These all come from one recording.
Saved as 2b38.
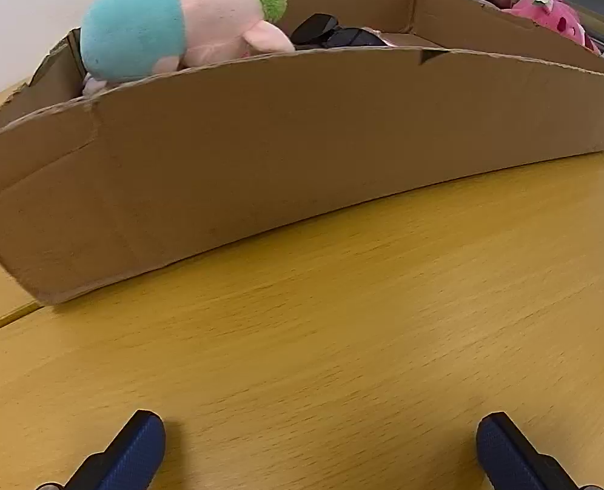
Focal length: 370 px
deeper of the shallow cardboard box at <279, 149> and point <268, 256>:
Point <268, 256>.
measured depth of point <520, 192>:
19.1cm.
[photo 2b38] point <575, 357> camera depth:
11.6cm.
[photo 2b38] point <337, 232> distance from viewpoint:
16.8cm.
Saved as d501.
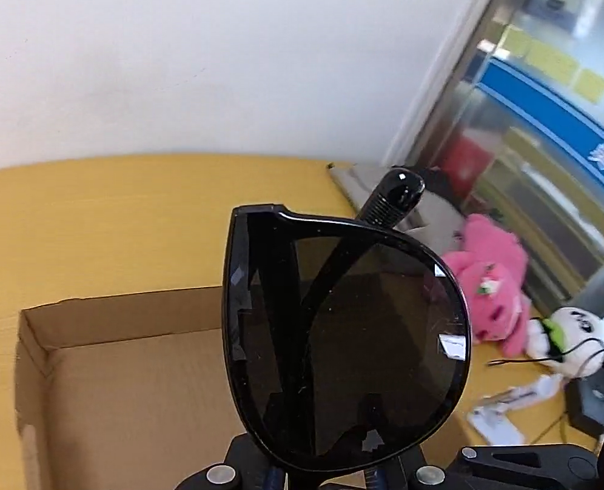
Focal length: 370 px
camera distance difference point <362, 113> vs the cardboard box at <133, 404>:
55.5cm.
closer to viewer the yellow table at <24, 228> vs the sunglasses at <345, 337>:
The sunglasses.
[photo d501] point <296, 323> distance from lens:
8.1cm.
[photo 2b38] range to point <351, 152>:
14.0cm.
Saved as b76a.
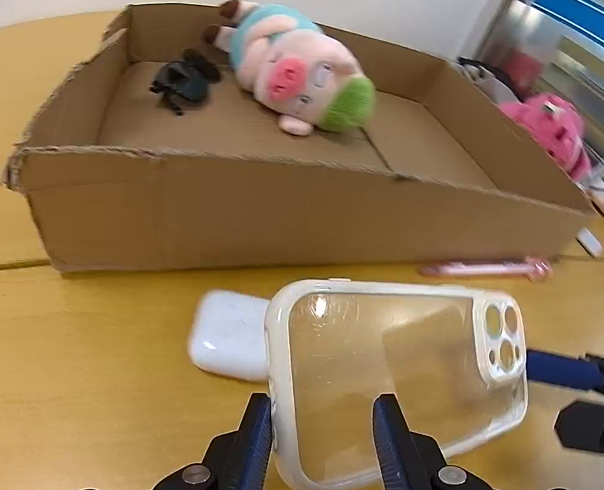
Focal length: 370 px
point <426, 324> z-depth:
13.8cm.
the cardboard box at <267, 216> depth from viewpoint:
17.2cm.
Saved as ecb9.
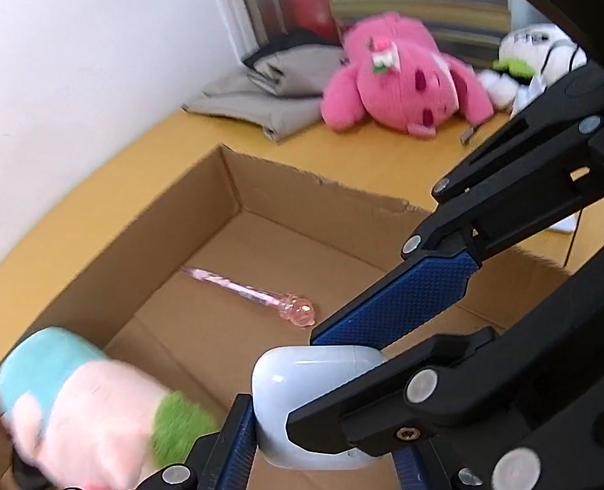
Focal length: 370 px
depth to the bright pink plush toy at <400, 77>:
41.3cm.
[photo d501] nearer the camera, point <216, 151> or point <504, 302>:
Point <504, 302>.
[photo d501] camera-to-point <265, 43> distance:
65.3cm.
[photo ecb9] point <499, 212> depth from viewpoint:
8.8cm.
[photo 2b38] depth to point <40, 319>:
14.1cm.
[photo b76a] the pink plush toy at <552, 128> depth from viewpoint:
51.4cm.
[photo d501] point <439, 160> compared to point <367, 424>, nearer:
Point <367, 424>.
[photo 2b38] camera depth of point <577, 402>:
10.2cm.
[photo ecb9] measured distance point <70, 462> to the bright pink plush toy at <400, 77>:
49.3cm.
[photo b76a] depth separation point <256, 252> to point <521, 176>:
17.8cm.
